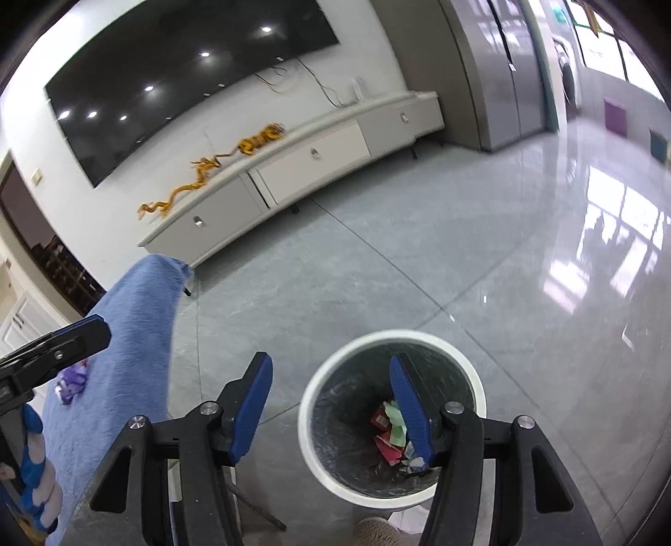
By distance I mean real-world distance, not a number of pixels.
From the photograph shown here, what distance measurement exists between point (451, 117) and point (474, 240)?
97.5 centimetres

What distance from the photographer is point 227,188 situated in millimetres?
1038

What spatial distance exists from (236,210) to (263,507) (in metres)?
1.166

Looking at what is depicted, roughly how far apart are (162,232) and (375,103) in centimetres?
128.0

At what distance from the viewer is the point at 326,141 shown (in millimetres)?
1097

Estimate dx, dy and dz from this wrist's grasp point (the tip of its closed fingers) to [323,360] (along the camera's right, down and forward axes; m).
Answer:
(-0.024, 0.153, 0.574)

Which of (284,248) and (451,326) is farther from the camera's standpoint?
(284,248)

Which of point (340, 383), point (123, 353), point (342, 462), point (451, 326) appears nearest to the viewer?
point (123, 353)

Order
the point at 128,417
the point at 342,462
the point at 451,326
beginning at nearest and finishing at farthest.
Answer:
the point at 128,417 → the point at 342,462 → the point at 451,326

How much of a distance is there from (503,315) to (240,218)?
1141 mm

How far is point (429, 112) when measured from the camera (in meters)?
1.169

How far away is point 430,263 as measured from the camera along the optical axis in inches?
31.31

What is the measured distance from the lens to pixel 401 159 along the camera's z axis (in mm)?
1389

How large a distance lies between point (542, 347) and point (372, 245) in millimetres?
690

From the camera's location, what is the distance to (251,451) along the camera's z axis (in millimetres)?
577

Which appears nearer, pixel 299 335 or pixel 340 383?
pixel 340 383

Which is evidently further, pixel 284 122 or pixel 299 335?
pixel 284 122

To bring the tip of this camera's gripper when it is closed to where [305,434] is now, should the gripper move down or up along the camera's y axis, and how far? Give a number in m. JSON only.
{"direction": "down", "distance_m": 0.157}

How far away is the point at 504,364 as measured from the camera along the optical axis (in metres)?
0.499

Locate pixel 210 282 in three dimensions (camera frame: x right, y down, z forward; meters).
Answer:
(-0.624, -0.056, 1.227)

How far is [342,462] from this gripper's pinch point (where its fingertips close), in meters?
0.278

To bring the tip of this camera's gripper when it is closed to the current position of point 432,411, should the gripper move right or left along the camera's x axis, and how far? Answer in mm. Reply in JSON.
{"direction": "right", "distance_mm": 33}

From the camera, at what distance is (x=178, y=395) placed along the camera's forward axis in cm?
80.1

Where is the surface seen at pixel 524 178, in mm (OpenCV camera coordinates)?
(945, -558, 904)

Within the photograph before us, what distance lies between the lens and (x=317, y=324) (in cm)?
79.7

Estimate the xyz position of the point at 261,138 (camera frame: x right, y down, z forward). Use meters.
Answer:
(-0.354, -0.774, 1.091)

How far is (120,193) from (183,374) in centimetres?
106.6
